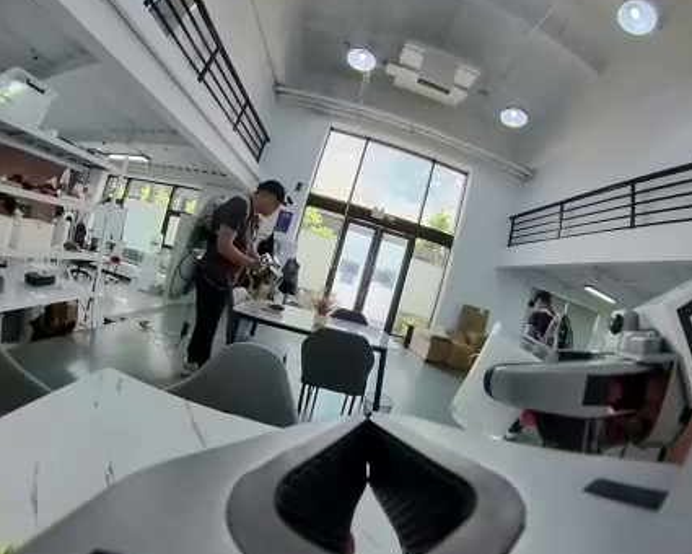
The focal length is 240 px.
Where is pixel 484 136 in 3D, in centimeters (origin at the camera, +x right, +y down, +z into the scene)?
(306.0, -324.2, 470.0)

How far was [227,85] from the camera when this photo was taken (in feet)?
10.14

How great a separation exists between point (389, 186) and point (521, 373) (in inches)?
217.64

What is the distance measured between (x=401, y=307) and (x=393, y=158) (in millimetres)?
3316

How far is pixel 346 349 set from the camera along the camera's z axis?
142.4cm

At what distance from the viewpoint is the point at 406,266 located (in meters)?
5.28

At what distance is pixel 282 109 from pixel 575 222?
6380 millimetres

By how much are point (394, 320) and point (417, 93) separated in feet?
16.74

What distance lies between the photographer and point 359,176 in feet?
16.99

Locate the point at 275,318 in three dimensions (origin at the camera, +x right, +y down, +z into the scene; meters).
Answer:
(-0.470, 0.275, 1.612)

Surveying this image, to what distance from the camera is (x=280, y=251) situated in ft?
15.42

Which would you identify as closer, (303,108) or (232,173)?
(232,173)

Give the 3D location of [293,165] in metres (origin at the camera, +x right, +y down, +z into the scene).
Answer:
(-1.117, -2.368, 4.995)

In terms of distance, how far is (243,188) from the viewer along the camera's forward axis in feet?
15.29

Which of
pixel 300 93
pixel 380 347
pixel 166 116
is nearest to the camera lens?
pixel 380 347

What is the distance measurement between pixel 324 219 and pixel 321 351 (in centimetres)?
412.9

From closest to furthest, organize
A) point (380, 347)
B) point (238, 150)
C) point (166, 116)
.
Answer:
point (380, 347)
point (166, 116)
point (238, 150)

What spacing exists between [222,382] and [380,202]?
497.5 centimetres

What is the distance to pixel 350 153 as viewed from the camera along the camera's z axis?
5136 millimetres

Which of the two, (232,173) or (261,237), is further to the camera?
(261,237)

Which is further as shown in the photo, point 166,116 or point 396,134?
point 396,134

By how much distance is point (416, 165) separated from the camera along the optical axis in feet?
16.95

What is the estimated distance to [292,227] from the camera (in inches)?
196.98
